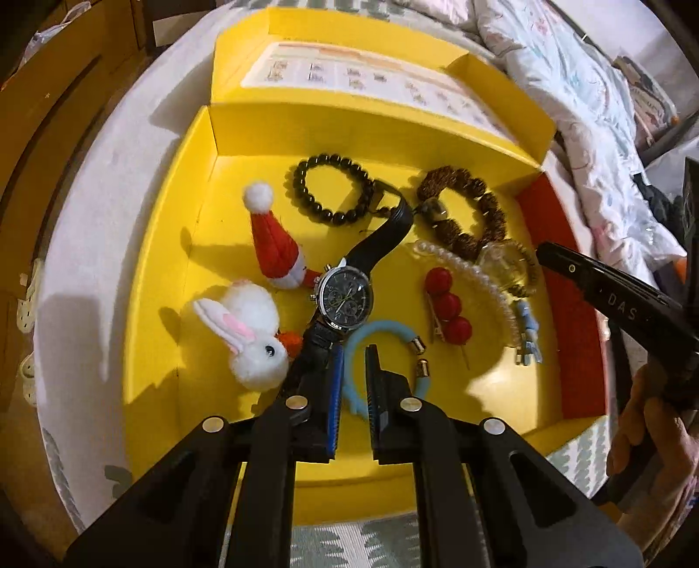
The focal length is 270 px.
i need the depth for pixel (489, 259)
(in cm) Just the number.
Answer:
18
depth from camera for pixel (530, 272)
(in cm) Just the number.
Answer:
22
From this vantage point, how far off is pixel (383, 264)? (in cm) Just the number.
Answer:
19
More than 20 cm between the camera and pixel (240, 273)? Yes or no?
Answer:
no
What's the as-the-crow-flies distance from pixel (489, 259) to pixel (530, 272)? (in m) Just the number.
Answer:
0.09
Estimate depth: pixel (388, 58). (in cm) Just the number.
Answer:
27
